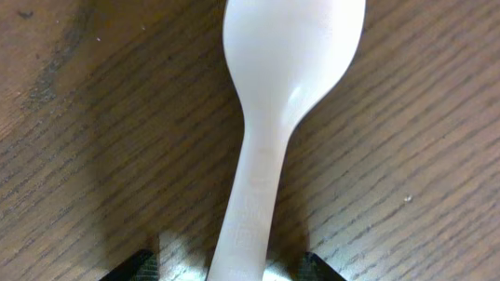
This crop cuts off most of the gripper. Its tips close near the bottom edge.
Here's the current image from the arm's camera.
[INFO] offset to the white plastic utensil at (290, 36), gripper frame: 1.6 cm right, 6.9 cm up, 0.9 cm forward
